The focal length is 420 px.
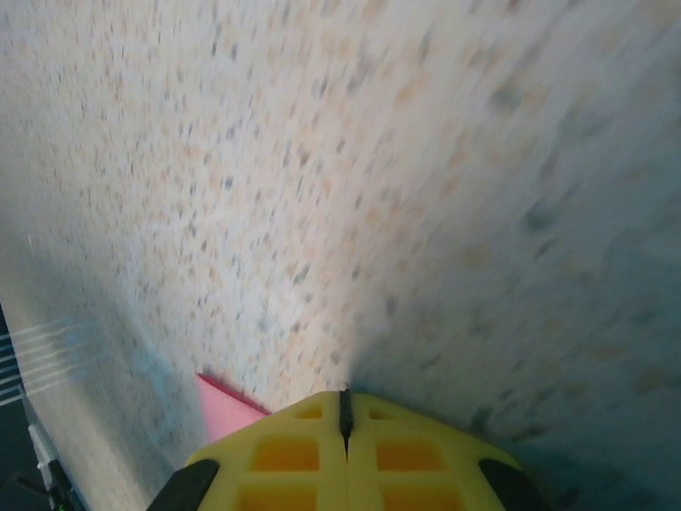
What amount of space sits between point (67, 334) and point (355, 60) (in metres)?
0.325

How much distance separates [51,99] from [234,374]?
0.567ft

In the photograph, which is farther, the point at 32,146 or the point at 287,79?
the point at 32,146

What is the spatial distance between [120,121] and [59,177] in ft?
0.345

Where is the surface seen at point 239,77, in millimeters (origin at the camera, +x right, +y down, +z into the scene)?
(-24, -42, 96)

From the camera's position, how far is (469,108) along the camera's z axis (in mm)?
61

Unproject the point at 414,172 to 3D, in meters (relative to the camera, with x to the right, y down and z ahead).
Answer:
(0.012, -0.015, 0.070)

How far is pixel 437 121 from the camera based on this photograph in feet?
0.212

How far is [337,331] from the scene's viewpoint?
0.305ft

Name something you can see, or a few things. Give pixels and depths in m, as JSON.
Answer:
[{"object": "paper", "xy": [226, 410], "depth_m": 0.142}]

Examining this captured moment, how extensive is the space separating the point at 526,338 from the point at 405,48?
0.049 meters

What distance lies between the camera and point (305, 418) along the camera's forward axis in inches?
3.02

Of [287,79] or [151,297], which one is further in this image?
[151,297]

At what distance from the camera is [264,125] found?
0.094m

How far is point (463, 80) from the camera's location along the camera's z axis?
0.198 feet

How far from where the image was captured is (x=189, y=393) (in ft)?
0.534

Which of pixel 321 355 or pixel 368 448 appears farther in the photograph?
pixel 321 355

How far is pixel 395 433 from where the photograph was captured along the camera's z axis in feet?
0.234
